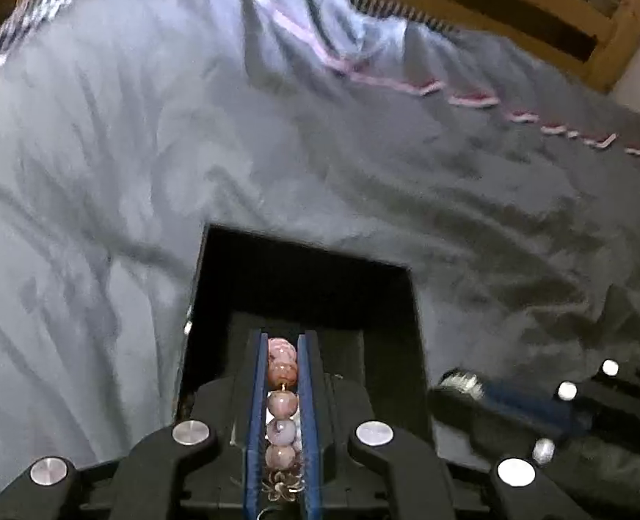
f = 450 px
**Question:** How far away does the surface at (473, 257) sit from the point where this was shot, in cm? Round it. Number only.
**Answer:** 36

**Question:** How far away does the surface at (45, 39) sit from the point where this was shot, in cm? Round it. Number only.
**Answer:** 26

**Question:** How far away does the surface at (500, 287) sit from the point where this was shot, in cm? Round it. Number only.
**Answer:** 36

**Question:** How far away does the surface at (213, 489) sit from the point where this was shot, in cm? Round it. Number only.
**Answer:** 7

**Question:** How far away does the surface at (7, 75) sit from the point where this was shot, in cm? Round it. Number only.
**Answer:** 23

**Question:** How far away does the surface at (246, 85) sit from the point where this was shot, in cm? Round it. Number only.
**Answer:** 35

